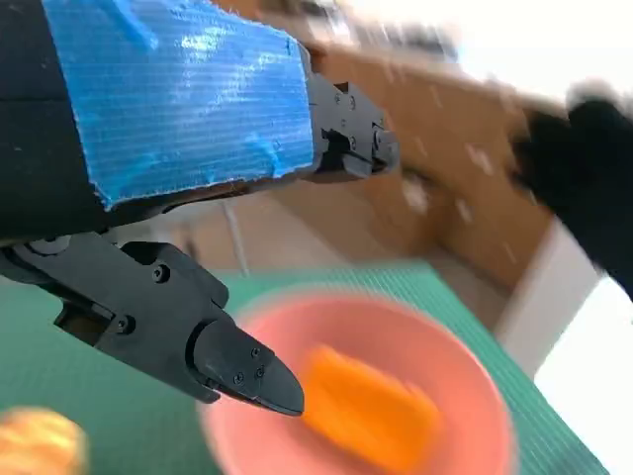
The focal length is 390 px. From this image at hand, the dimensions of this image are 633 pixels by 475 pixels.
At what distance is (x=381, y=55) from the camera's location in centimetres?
221.3

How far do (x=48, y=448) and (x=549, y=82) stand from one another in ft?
6.915

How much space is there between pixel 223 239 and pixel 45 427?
5.228 ft

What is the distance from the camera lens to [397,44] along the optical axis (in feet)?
7.847

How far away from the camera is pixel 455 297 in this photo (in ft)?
1.724

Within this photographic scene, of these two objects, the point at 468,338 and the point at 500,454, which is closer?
the point at 500,454

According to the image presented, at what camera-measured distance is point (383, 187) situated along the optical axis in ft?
6.674

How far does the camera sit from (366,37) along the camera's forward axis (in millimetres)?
2572

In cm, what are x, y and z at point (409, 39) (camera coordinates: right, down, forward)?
(57.2, -121.2, 232.4)

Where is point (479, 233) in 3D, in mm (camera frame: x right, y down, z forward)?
(788, -34, 1858)

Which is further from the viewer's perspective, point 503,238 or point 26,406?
point 503,238

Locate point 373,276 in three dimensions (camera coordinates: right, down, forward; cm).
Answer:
(8.1, 5.1, 54.3)

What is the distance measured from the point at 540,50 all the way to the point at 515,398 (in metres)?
1.955

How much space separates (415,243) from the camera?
1940 millimetres

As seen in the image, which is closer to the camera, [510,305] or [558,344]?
[558,344]

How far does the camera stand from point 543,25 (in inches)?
69.73

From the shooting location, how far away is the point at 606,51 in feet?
5.295

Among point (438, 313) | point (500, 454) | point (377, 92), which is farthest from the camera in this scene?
point (377, 92)

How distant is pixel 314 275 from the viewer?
526mm

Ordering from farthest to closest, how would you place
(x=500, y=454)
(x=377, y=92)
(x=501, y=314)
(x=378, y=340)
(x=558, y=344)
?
(x=377, y=92), (x=501, y=314), (x=558, y=344), (x=378, y=340), (x=500, y=454)

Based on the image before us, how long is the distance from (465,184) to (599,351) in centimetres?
111.4

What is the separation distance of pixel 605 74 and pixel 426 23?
40.15 inches

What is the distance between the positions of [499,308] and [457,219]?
49.0 centimetres
